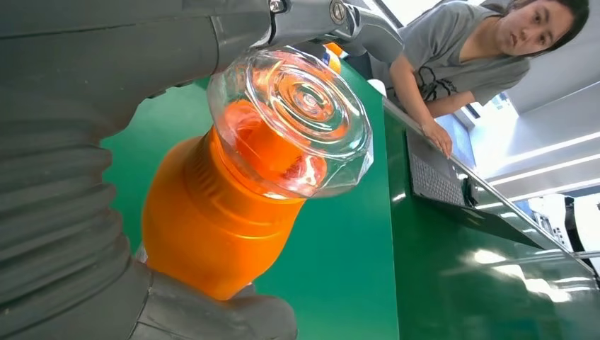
### Distance from camera to the surface at (417, 108): does it exceed 91in? Reply YES or NO.
NO

